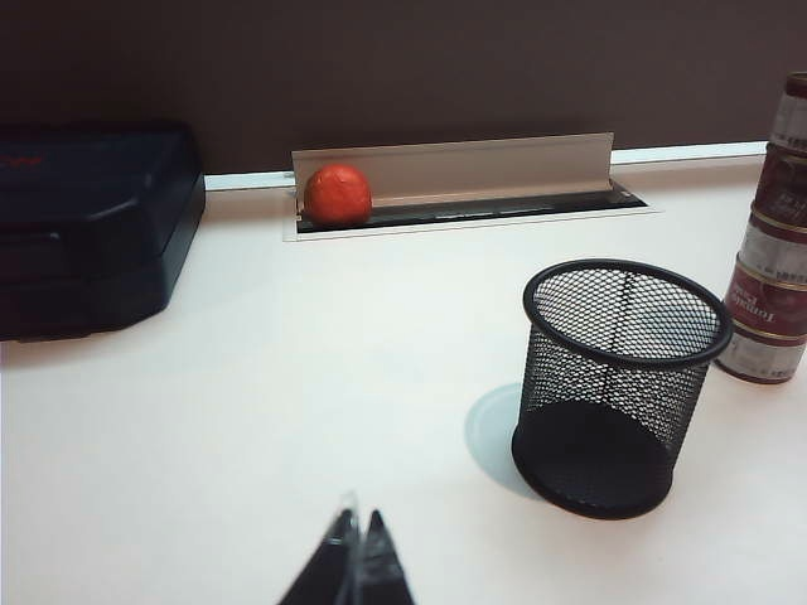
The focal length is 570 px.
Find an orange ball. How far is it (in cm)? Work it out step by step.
Location: (338, 193)
Edge pixels: (301, 194), (371, 194)
Size in pixels = 371 − 301 = 70 px
True size ≈ 7.1 cm
Distance = focal length × true size / size in pixels = 570 × 7.1 / 70 = 57.8 cm
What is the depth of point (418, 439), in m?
0.323
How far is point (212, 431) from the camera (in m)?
0.331
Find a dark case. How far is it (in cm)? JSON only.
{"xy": [88, 222], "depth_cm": 38.1}
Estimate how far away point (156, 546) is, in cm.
26.7
